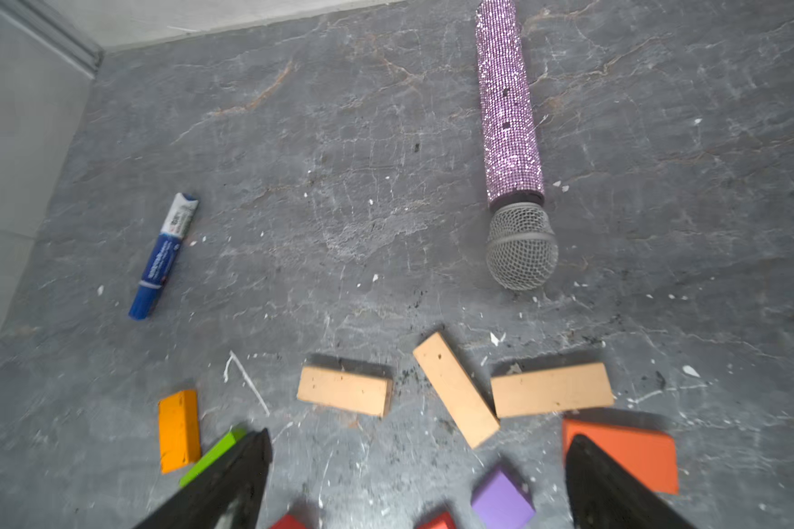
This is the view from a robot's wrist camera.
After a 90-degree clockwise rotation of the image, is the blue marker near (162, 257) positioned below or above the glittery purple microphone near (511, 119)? above
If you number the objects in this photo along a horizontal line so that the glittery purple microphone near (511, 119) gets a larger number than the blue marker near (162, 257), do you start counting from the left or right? left
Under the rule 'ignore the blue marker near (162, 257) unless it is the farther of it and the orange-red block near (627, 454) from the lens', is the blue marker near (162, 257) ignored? no
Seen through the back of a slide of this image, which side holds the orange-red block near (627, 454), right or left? left
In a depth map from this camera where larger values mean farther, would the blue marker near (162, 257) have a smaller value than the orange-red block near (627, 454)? no
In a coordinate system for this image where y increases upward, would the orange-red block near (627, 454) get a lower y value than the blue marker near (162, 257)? yes
